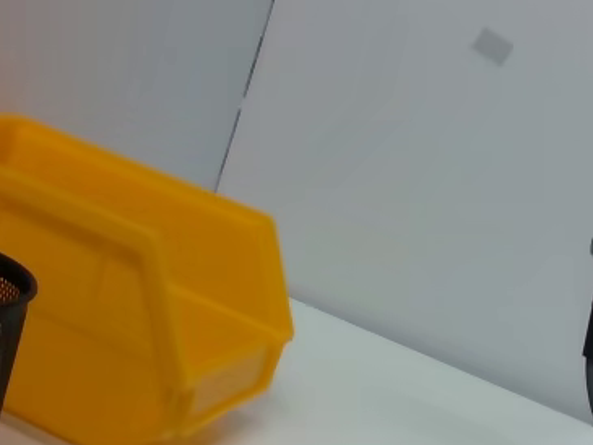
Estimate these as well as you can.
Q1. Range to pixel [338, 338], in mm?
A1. 815 millimeters.

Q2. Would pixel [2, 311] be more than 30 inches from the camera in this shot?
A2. No.

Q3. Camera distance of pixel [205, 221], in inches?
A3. 22.7 inches.

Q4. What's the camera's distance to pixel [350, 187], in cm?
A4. 87.4 centimeters.

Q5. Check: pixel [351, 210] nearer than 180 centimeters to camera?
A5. Yes.

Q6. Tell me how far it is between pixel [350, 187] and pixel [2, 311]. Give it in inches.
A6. 21.6 inches.

